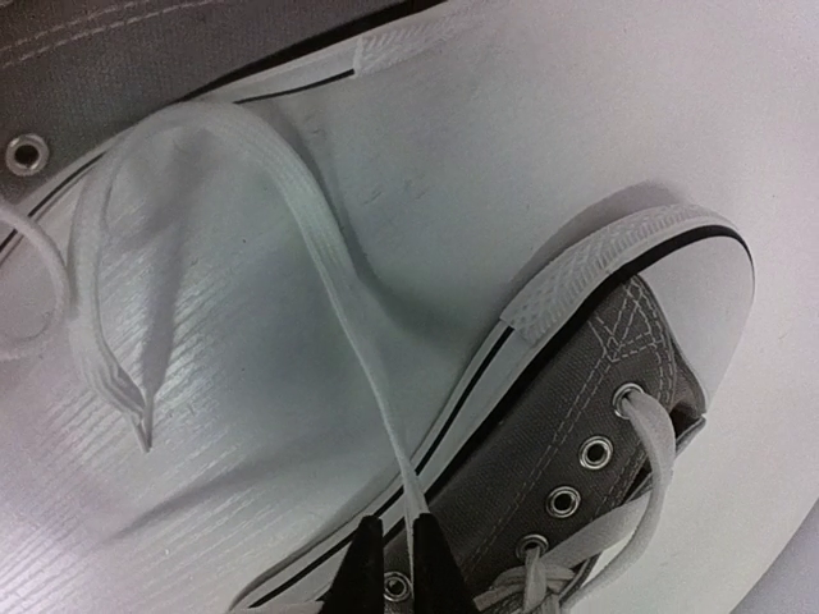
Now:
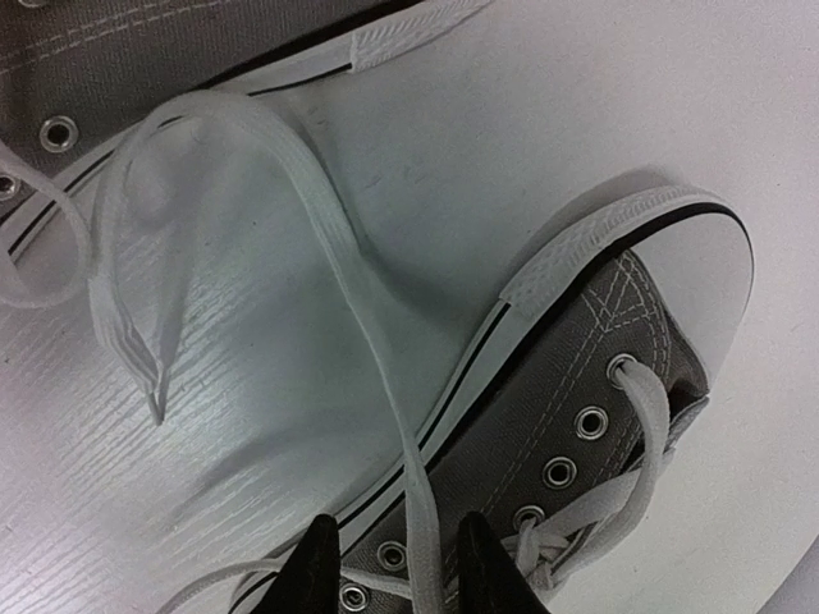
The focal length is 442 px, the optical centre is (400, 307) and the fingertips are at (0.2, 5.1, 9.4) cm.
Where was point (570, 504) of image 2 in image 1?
[574, 534]
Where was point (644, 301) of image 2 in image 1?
[651, 329]
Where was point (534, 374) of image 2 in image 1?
[539, 404]
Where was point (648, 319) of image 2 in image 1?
[655, 347]
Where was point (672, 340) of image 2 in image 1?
[677, 368]
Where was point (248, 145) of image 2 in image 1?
[238, 157]
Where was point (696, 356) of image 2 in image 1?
[697, 380]
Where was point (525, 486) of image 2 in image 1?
[528, 516]
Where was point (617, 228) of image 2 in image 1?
[625, 251]
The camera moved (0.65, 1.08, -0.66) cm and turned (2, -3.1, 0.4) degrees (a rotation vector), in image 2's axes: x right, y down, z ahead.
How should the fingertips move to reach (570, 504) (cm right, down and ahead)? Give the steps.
Same point in image 1: (574, 534)
Lens distortion: too large to triangulate
Depth by eye ≈ 10.3 cm
Right of the camera ≈ 4.5 cm
Down from the camera ≈ 5.2 cm
Offset = (right, down, depth) − fingertips = (4.5, 5.2, 10.3) − (0.2, 5.1, 9.4) = (4.3, 0.1, 0.9) cm
Between the fingers? maybe
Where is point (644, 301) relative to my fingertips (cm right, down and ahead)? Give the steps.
Same point in image 1: (651, 329)
Lens distortion: large, but it has little effect on this depth
Without the rotation = (651, 329) rotated by (-2, 3.1, -0.4) degrees = (685, 344)
Parallax in y = 344 − 301 = 43 px
Pixels from centre = 344 − 307 = 37 px
Depth = (focal length × move down − pixels from centre × move ahead) / parallax = (442 × 1.08 − 37 × (-0.66)) / 43 = (477.36 − (-24.42)) / 43 = 501.78 / 43 = 11.7 cm
Right of the camera ≈ 7.2 cm
Down from the camera ≈ -0.2 cm
Offset = (right, down, depth) − fingertips = (7.2, -0.2, 11.7) − (0.2, 5.1, 9.4) = (7.0, -5.3, 2.3) cm
Between the fingers? no
